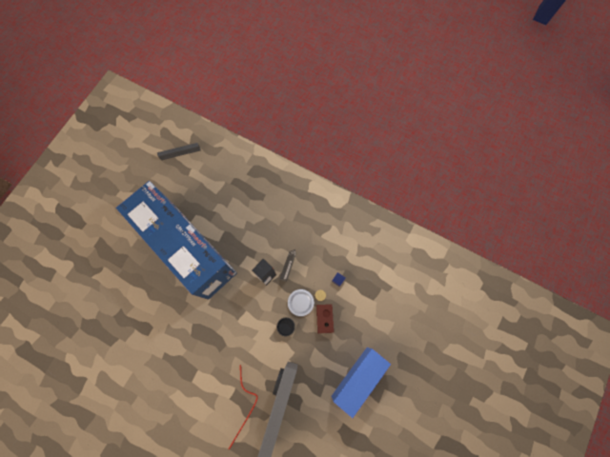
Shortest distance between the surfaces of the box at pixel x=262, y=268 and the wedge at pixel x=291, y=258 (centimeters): 1.0 centimeters
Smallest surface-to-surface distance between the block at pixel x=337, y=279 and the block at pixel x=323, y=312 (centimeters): 4.6 centimeters
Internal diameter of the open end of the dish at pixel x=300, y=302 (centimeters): 5.4 centimeters
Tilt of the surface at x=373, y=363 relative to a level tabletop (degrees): 0°
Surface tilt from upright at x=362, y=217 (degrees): 90°
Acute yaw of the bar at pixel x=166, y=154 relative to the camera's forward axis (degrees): 74°
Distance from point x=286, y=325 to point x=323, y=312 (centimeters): 9.2 centimeters
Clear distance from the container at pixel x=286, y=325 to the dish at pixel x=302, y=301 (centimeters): 1.3 centimeters
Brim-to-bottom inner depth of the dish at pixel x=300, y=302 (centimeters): 0.7 centimeters
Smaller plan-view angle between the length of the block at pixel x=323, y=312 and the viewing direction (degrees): 3°
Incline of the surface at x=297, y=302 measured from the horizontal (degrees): 1°
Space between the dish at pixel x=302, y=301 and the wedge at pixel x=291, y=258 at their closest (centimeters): 3.0 centimeters
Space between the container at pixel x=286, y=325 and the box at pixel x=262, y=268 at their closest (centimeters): 8.6 centimeters
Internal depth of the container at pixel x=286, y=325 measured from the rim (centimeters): 1.9 centimeters
